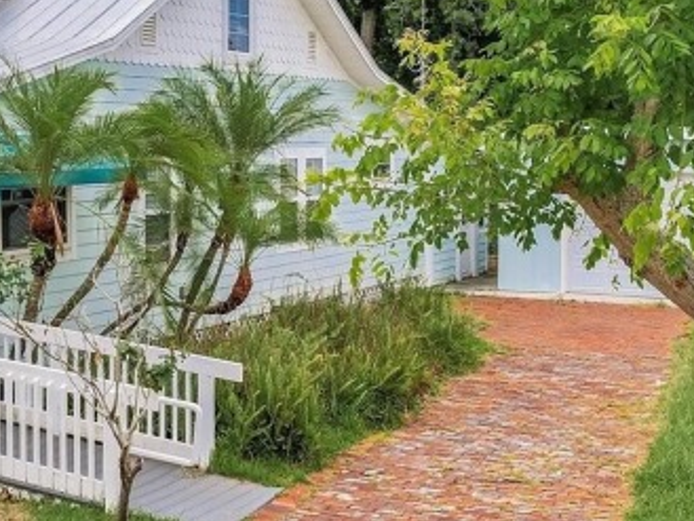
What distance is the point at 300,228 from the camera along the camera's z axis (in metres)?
12.6

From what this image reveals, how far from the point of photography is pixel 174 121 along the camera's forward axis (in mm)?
11812

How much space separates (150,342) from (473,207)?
781cm

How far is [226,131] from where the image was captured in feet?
42.2

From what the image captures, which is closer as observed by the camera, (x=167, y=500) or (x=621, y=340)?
(x=167, y=500)

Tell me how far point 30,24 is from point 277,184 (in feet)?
14.4

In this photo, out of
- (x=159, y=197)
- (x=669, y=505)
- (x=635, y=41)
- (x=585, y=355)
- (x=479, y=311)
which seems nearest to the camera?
(x=635, y=41)

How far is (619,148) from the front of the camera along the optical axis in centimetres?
486

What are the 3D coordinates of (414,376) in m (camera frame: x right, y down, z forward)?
(0.71, 1.24, 14.37)

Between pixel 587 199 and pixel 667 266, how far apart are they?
0.42 m

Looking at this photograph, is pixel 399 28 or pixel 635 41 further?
pixel 399 28

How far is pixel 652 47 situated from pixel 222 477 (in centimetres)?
713

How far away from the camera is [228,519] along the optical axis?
9895mm

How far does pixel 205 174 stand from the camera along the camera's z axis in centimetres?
1187

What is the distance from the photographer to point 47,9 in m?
16.1

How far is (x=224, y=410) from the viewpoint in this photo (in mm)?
11692

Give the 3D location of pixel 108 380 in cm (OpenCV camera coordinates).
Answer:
(-179, 90, 999)

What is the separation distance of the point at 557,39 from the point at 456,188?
72 cm

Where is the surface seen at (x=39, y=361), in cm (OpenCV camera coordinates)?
(-266, 87, 1146)

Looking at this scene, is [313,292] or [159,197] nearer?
[159,197]

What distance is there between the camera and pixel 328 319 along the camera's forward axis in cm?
1564

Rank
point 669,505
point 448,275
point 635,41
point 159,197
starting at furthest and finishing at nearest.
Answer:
point 448,275, point 159,197, point 669,505, point 635,41

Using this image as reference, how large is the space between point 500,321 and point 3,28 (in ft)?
29.1
